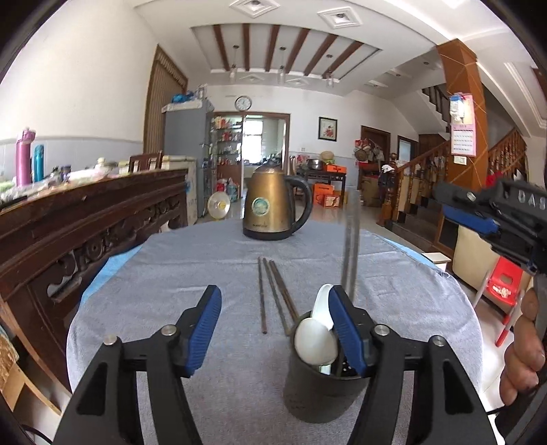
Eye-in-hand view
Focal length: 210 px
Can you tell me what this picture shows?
Black gripper fingers reach toward a dark container of utensils on a grey-covered table, with a metallic kettle behind it and a room with a wooden staircase in the background.

The brass-coloured kettle at 274,202 and the point at 179,276: distance? Round it. Reply in plain English.
Straight line: 32 cm.

Judge whether the dark utensil cup at 321,394 lies more than 5 cm away from the camera.
yep

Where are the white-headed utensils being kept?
They are standing in the dark container on the table.

The brass-coloured kettle at 274,202 farther than the grey-clothed round table at 178,274 by? Round it. Reply in plain English.
My estimate is 19 cm.

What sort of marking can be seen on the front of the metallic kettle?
a small round emblem

